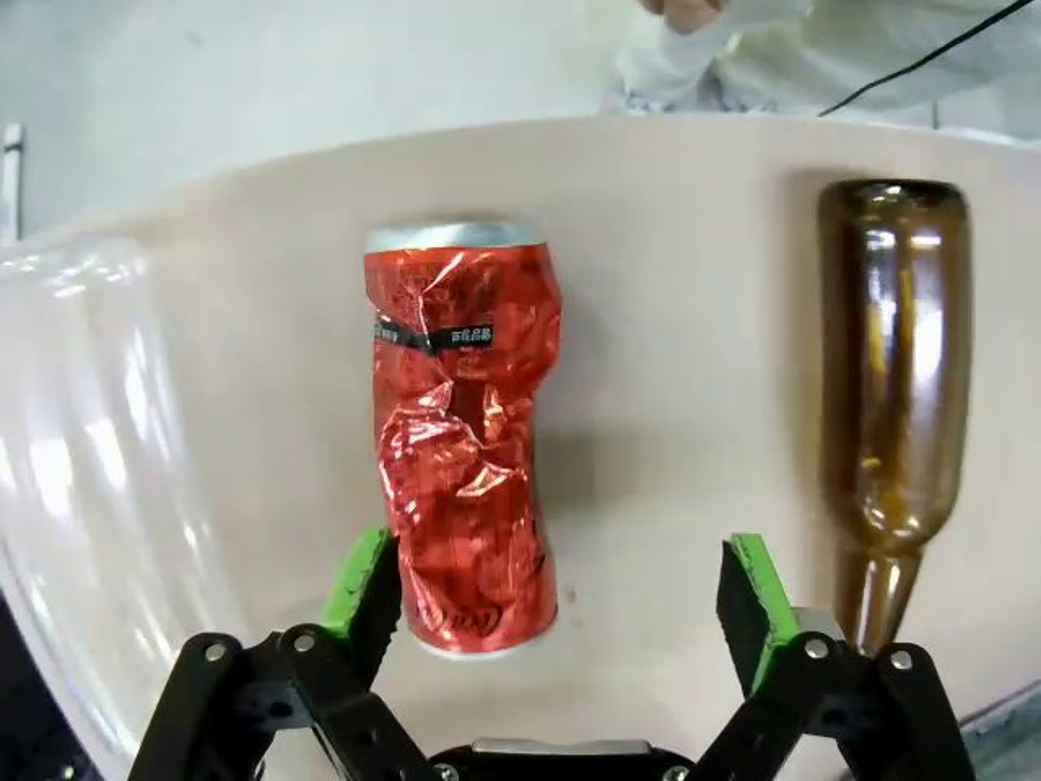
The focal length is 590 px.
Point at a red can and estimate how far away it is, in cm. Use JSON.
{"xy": [464, 293], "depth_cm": 14.7}
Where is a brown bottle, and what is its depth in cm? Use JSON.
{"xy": [895, 236], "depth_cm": 14.6}
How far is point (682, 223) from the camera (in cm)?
18.5
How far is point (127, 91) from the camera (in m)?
0.873
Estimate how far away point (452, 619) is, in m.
0.162
